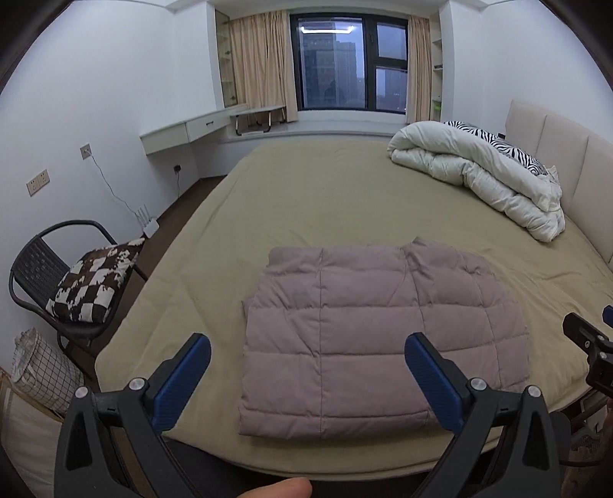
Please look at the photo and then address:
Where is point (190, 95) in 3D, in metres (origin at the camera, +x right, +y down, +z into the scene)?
(-1.237, -1.819, 1.842)

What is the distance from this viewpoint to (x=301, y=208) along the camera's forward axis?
744 mm

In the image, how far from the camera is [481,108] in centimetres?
146.3

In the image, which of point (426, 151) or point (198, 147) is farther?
point (198, 147)

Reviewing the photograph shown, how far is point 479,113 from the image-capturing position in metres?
1.507

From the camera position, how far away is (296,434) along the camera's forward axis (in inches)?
9.09

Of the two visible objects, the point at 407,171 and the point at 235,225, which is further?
the point at 407,171

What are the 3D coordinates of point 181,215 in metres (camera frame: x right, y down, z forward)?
(-1.176, -0.467, 1.994)

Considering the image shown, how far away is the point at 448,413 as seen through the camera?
0.062 metres

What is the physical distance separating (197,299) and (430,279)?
0.443 meters

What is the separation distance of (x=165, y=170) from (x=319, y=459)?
2521 millimetres

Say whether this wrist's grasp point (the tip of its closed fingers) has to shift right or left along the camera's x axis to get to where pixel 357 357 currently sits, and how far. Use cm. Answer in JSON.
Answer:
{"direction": "right", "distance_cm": 6.5}

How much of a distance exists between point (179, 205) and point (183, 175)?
391mm

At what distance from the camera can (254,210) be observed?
0.742 m

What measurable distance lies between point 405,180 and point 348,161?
33.1cm

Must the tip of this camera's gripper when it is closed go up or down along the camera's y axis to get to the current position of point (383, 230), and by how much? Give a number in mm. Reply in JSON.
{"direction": "up", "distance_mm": 133}

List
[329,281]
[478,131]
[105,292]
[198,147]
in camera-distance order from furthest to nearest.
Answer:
[198,147], [478,131], [105,292], [329,281]

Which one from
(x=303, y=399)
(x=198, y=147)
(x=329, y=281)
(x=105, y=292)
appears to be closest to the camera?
(x=303, y=399)

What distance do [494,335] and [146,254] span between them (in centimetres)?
204.6

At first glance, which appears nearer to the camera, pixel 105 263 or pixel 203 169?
pixel 105 263

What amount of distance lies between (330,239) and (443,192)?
624mm

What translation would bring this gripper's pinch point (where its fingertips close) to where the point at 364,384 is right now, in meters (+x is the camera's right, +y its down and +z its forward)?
(0.071, 0.110, 0.127)

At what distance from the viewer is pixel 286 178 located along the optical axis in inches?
37.32

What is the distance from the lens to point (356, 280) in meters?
0.363

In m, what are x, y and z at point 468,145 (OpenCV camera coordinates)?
(0.698, -0.513, 0.745)

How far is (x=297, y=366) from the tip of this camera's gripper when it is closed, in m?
0.178

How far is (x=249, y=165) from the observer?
1.135 metres
